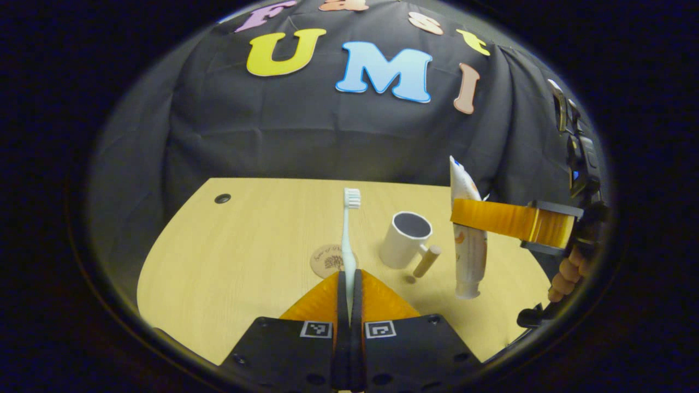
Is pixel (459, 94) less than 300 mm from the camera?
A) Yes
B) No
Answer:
B
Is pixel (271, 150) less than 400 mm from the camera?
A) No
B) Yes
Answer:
A
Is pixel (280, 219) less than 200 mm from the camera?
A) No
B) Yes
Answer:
A
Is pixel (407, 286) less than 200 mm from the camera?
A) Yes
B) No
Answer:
B
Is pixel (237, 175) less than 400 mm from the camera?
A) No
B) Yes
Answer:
A
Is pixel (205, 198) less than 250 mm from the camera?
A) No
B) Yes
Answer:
A
